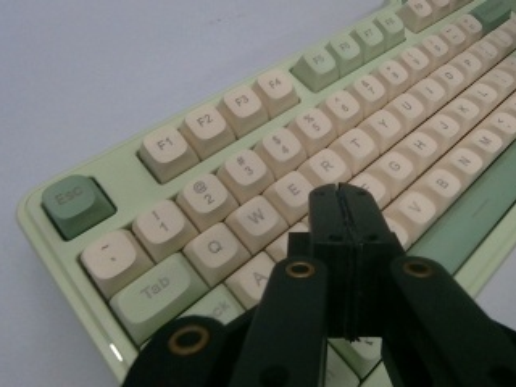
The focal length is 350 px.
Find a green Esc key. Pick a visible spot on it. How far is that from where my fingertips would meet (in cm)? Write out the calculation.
Where the fingertips would meet: pixel (329, 217), depth ≈ 11.4 cm
Green Esc key: pixel (76, 203), depth ≈ 11.7 cm
Forward = object depth - fingertip depth = 11.7 - 11.4 = 0.3 cm
Right of the fingertips ≈ -8.5 cm
Down from the fingertips ≈ -0.4 cm
Distance = √(forward² + right² + down²) = √(0.3² + (-8.5)² + (-0.4)²) = 8.5 cm
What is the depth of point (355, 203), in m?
0.086
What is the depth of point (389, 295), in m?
0.069
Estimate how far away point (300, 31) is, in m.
0.240
